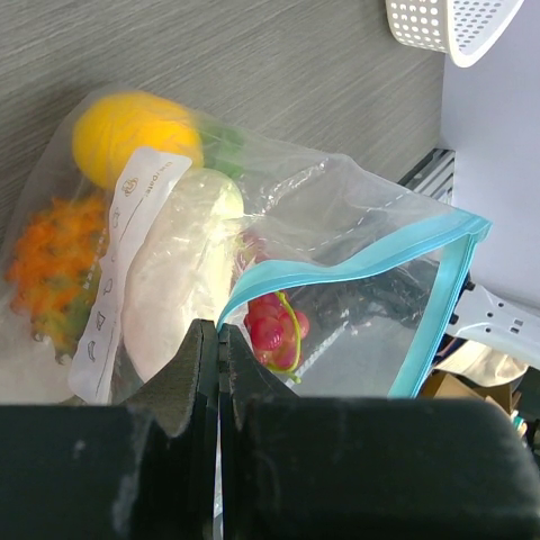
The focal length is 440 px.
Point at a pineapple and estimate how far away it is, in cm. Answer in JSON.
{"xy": [53, 272], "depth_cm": 24.7}
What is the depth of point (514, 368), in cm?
100.2
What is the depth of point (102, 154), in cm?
25.4
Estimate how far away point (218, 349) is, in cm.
11.6
